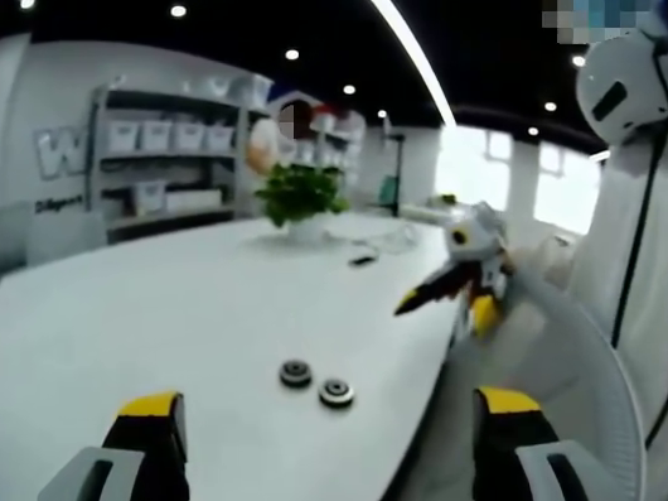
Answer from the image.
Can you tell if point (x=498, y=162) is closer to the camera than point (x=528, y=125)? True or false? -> false
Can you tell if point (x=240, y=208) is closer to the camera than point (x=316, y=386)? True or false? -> false
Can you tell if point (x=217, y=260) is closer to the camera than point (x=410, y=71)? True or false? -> true
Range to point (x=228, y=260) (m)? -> Approximately 0.8 metres.
